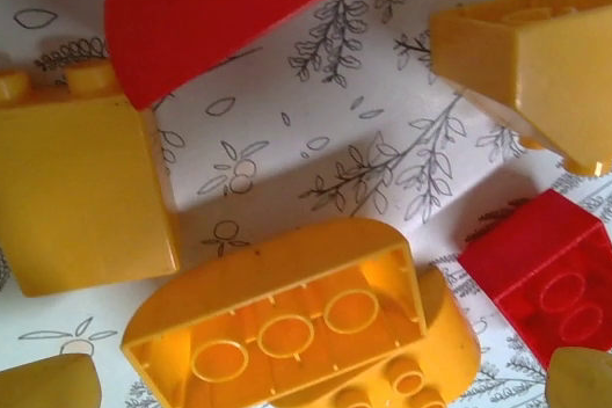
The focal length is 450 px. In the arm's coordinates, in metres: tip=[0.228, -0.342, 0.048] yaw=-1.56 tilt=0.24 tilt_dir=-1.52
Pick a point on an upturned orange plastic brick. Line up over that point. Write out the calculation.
Upturned orange plastic brick: pixel (288, 327)
Spot straight below the gripper: (309, 333)
Gap right in the picture ≈ -0.005 m
Gap up in the picture ≈ 0.001 m
Picture right, in the arm's axes = (cos(yaw), sin(yaw)) = (cos(-1.56), sin(-1.56)) = (0.011, -1.000)
Picture up, in the arm's axes = (-sin(yaw), cos(yaw)) = (1.000, 0.011)
Move = gap right · picture right + gap up · picture up = -0.005 · (0.011, -1.000) + 0.001 · (1.000, 0.011) = (0.001, 0.005) m
Goal = tip + move = (0.228, -0.342) + (0.001, 0.005) = (0.229, -0.337) m
Distance to move = √(0.001² + 0.005²) = 0.005 m
Lined up before moving (within 0.02 m)? 0.005 < 0.02, so yes
